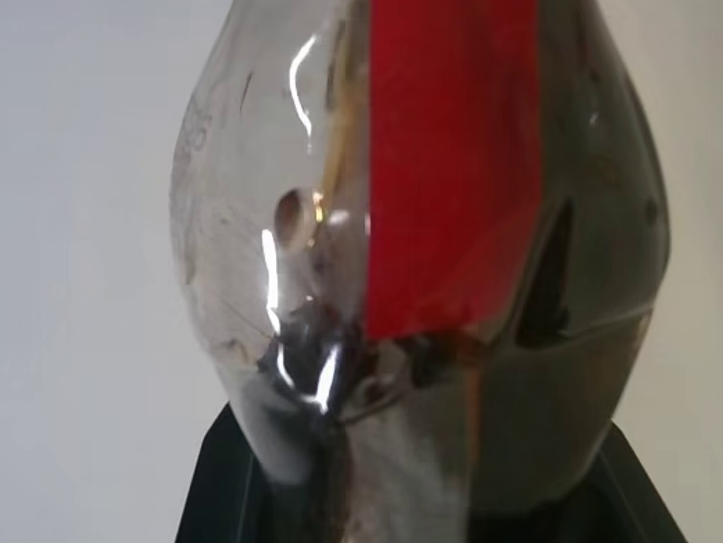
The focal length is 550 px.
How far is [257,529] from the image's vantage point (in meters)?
0.061

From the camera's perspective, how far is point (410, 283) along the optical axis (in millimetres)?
75

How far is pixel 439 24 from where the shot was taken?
7.8 cm

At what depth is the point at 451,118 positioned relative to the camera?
0.083 meters

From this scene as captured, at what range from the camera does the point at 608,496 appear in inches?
2.69

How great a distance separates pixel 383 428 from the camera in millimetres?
54

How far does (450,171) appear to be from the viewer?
8.2cm

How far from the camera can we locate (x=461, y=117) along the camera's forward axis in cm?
8.4
